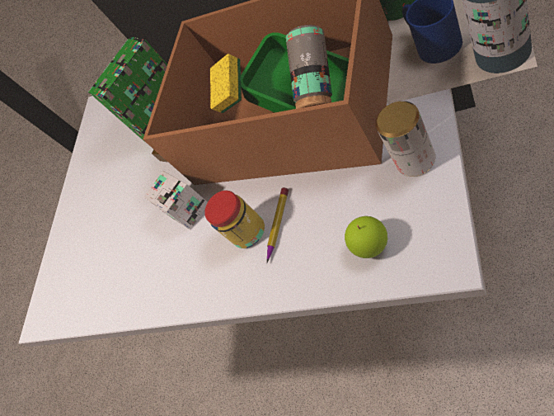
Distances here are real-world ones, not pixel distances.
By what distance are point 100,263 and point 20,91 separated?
70.14 inches

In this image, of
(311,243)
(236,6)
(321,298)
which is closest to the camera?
(321,298)

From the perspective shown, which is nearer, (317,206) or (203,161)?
(317,206)

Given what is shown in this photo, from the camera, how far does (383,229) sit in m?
0.80

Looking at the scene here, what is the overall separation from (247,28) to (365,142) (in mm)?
395

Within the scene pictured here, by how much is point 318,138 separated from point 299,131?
0.112 feet

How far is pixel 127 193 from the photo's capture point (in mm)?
1177

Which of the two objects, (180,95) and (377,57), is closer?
(377,57)

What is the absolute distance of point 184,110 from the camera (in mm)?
1064

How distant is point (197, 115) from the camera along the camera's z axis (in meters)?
1.10

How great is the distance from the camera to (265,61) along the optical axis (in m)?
1.03

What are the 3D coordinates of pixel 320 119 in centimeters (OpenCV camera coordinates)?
(6.8, -13.9, 81.8)

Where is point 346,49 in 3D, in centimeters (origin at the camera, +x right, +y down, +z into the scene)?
(14.2, -32.5, 107.1)

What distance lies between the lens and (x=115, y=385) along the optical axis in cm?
205.8

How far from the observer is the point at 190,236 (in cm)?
102.6

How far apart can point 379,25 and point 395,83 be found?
0.11m

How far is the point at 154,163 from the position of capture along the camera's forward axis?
3.884 ft
